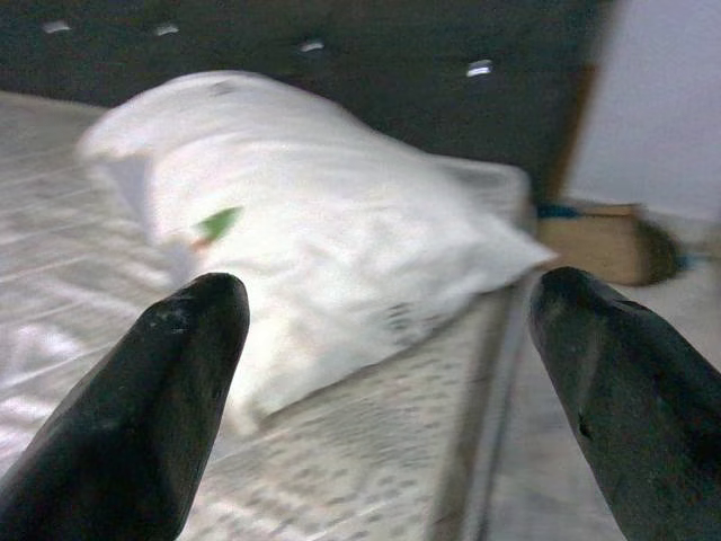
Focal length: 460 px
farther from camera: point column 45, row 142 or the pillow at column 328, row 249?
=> point column 45, row 142
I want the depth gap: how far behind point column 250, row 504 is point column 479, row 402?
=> It's 9.7 centimetres deeper.
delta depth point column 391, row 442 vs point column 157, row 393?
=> Just about 37.2 centimetres.
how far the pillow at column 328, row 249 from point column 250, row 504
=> Close to 23.5 centimetres.
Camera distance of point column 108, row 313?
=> Maybe 56.9 centimetres.
